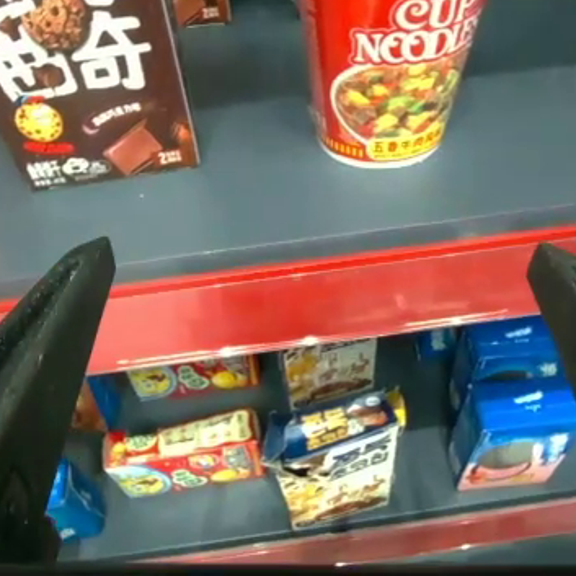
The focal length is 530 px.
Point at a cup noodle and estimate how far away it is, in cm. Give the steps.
Location: (392, 69)
Opposite edges: (310, 78), (460, 78)
Span in pixels = 460 - 310 = 150 px
True span ≈ 6.8 cm
Depth = focal length × true span / span in pixels = 530 × 6.8 / 150 = 24.0 cm
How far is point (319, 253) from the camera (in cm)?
23.3
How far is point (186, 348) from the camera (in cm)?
23.7
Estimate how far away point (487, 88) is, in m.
0.311
